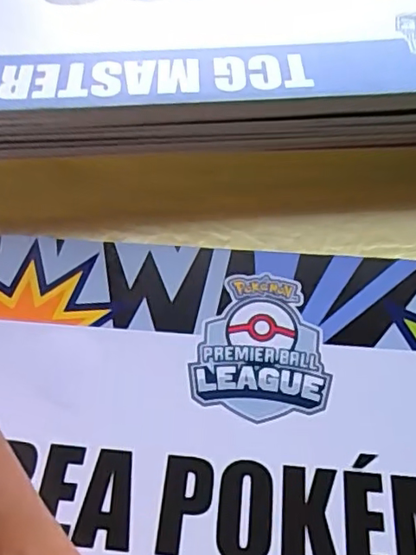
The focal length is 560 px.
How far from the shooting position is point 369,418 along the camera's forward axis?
42.1 centimetres

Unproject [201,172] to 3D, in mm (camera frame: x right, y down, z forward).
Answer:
(-7, -104, 548)

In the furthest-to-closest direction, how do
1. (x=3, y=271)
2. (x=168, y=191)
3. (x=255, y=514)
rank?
(x=168, y=191) > (x=3, y=271) > (x=255, y=514)

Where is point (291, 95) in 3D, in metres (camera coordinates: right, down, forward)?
(0.076, -0.166, 0.494)

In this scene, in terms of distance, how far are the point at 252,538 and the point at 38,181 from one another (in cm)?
36.3

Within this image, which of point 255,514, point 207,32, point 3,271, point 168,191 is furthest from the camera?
point 207,32

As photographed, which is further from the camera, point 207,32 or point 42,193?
point 207,32

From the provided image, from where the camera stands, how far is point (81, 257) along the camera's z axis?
500 millimetres

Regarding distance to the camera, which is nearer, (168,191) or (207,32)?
(168,191)

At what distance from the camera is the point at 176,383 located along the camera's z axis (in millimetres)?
442

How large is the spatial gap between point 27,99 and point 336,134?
293 mm

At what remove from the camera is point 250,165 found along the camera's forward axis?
553 mm

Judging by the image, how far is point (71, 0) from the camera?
22.32 inches

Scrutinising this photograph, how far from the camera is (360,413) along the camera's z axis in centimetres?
42.3

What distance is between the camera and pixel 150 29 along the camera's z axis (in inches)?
25.02

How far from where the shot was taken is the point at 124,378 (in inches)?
17.51

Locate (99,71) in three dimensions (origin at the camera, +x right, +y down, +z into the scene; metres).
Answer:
(-0.104, -0.196, 0.518)

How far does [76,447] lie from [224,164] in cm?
28.5

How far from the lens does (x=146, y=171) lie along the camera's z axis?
0.55m

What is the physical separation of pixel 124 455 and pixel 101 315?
113 millimetres

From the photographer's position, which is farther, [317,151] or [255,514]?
[317,151]

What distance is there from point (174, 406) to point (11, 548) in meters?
0.14

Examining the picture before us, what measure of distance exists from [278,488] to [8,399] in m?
0.21
